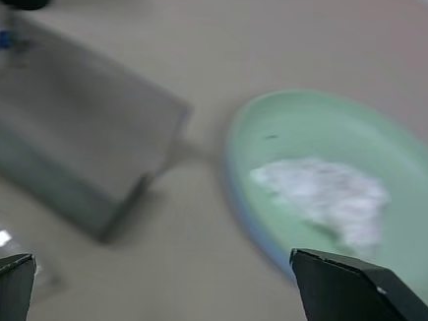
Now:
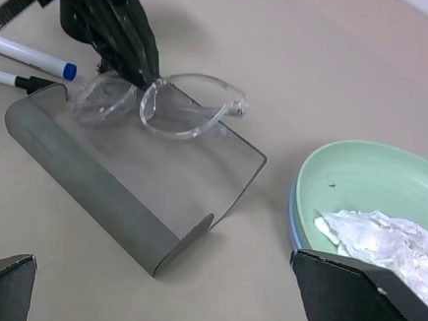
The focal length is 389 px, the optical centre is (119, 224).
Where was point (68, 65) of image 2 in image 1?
[1, 33]
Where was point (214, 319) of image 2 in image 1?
[161, 276]
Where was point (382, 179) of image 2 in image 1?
[317, 127]
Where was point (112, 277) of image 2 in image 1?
[58, 245]
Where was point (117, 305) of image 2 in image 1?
[64, 273]
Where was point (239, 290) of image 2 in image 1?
[184, 246]
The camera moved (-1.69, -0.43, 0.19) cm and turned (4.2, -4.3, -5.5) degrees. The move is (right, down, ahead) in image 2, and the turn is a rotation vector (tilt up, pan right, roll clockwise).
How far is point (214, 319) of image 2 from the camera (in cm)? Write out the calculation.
In image 1: (161, 276)
Lens distortion: small
With the camera's turn undone = (161, 276) rotated by (-4.2, 4.3, 5.5) degrees = (185, 311)
Shift in x = 185 - 214 = -29 px
Pixels from centre = 185 - 119 = 66 px
Depth = (focal length * move right - pixels from centre * move ahead) / shift = (389 * (-1.69) - 66 * 0.19) / (-29) = (-657.41 - 12.54) / (-29) = -669.95 / (-29) = 23.1 cm
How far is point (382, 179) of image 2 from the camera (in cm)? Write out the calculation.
In image 1: (317, 127)
Lens distortion: too large to triangulate
Estimated depth ≈ 30.0 cm
